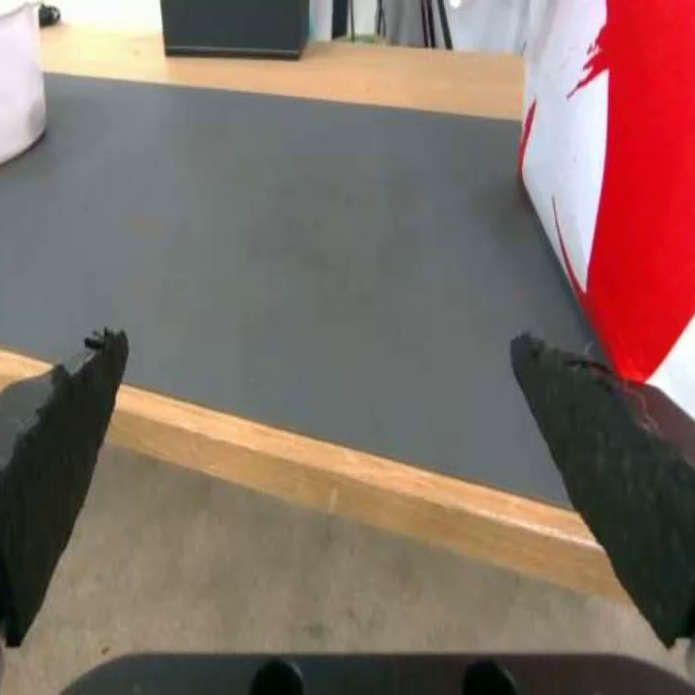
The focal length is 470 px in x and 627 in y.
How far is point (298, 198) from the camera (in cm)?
37.9
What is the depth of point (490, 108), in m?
0.527
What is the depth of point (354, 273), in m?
0.317
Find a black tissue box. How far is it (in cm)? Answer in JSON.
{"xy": [251, 37], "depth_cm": 70.3}
